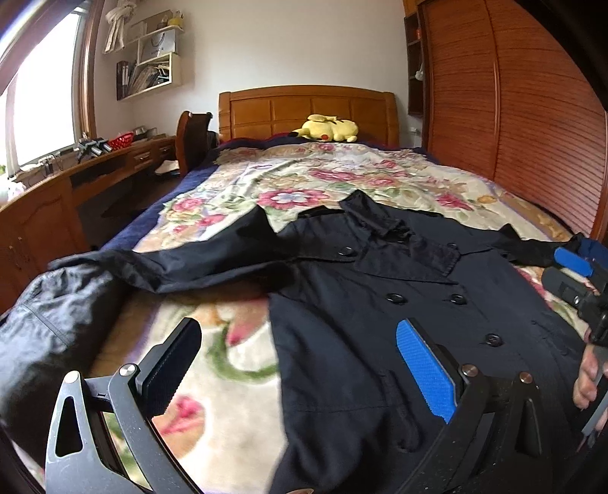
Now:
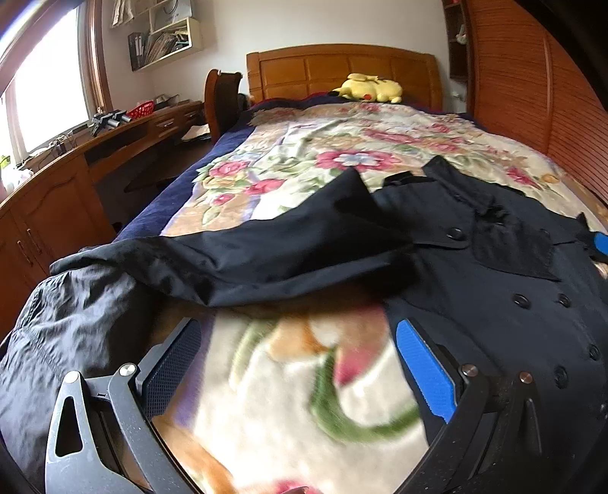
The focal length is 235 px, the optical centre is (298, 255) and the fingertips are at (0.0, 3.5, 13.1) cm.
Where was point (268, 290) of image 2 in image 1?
[191, 284]
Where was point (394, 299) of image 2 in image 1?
[273, 293]
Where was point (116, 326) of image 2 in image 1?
[98, 301]
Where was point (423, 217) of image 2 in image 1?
[320, 240]
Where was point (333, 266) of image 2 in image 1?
[231, 270]
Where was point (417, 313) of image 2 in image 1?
[286, 301]
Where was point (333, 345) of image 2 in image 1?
[229, 320]
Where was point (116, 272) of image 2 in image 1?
[100, 269]
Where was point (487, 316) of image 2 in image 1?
[354, 308]
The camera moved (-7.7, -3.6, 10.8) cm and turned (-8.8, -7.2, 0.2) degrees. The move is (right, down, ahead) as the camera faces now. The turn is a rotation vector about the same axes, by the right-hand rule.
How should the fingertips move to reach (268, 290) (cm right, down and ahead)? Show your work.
Match in image 1: (191, 284)
Lens distortion: too large to triangulate
Depth ≈ 19.4 cm
Right of the camera = (x - centre x) · depth / focal length = (268 - 298) · 19.4 / 235 = -2.5 cm
Down from the camera = (y - centre y) · depth / focal length = (290 - 255) · 19.4 / 235 = 2.9 cm
Offset = (right, down, depth) - fingertips = (-2.5, 2.9, 19.4) - (0.0, 3.5, 13.1) = (-2.5, -0.6, 6.3) cm
Between the fingers? no
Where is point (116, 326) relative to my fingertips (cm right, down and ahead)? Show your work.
Match in image 1: (98, 301)
Lens distortion: significant, but it mostly cancels in the depth
Corrected for the turn = (98, 301) rotated by (8.8, 7.2, -0.2) degrees = (147, 262)
Disparity in y = 262 - 326 = -64 px
Pixels from centre = 262 - 255 = 7 px
Depth = (focal length · move down - pixels from centre · move ahead) / disparity = (235 · (-3.6) - 7 · 10.8) / (-64) = (-846 - 75.6) / (-64) = -921.6 / (-64) = 14.4 cm
Right of the camera ≈ -15.0 cm
Down from the camera ≈ 5.9 cm
Offset = (right, down, depth) - fingertips = (-15.0, 5.9, 14.4) - (0.0, 3.5, 13.1) = (-15.0, 2.4, 1.3) cm
Between the fingers? no
